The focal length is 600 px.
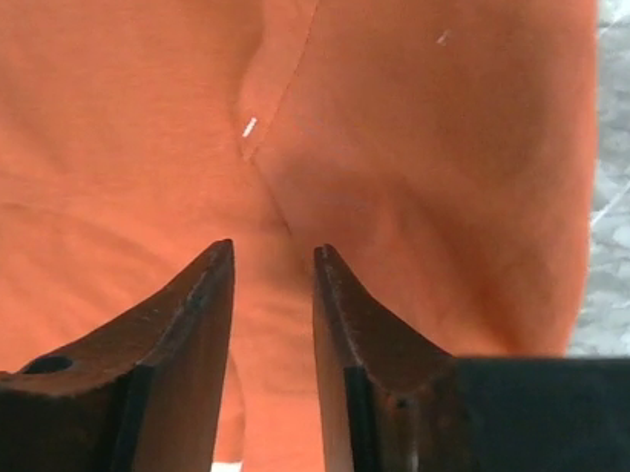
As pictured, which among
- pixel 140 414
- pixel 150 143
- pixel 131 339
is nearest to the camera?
pixel 140 414

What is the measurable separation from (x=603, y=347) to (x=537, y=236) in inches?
2.42

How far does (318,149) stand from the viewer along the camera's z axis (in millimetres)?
167

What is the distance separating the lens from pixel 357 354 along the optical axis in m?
0.08

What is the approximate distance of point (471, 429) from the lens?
0.03 metres

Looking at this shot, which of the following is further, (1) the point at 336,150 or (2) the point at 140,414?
(1) the point at 336,150

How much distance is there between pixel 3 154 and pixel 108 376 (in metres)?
0.13

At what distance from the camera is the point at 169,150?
0.17m

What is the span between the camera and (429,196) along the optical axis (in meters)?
0.17

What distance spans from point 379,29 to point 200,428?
10.4cm

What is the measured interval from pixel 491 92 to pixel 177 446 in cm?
11.4

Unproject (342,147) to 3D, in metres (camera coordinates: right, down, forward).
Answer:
(0.008, -0.025, 0.167)

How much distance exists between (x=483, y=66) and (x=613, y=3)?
0.04 metres

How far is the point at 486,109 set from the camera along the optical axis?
0.15m

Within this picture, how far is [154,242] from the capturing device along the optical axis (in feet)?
0.59

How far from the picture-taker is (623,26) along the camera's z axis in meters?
0.16

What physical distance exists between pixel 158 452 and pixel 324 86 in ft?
0.36

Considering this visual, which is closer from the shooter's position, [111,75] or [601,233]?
[111,75]

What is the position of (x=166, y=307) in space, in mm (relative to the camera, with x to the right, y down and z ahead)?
(-25, 12, 100)

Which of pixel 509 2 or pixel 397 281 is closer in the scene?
pixel 509 2

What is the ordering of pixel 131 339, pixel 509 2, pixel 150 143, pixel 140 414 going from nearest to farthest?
pixel 140 414 < pixel 131 339 < pixel 509 2 < pixel 150 143

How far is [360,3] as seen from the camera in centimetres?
14.8

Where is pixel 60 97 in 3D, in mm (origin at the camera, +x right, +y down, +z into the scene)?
(-71, -39, 163)
